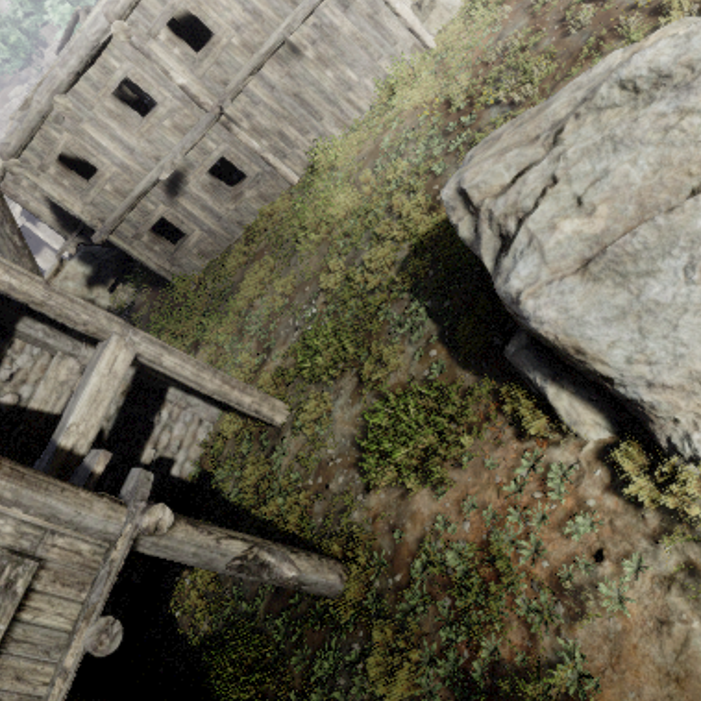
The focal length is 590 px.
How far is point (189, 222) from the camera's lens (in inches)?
614

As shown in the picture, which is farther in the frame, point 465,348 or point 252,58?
point 252,58

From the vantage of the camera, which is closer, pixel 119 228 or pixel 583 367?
pixel 583 367

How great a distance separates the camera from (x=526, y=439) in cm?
682

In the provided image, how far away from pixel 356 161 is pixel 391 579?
900cm

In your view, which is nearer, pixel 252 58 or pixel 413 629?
pixel 413 629

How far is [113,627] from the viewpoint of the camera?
5.45 meters

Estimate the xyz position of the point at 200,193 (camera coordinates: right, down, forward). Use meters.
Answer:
(-3.91, -4.12, 15.06)

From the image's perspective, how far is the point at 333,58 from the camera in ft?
43.1

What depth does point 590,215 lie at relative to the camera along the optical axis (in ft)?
18.1

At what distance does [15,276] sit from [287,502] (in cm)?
495

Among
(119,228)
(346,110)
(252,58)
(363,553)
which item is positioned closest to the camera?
(363,553)

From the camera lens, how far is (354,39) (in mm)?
12866

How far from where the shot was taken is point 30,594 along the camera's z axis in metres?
5.21

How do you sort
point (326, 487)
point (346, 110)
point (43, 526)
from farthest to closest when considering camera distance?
1. point (346, 110)
2. point (326, 487)
3. point (43, 526)

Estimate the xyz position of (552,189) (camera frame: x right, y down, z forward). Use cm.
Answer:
(200, -162, 581)

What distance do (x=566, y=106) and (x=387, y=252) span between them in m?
4.61

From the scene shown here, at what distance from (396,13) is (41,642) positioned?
12.9m

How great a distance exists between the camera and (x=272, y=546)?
6.83 metres

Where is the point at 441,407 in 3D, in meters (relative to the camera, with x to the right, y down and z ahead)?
(1.15, 0.71, 7.67)

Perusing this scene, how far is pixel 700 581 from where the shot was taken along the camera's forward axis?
506 centimetres

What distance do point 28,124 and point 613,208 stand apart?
526 inches

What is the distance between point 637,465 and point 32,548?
552 centimetres
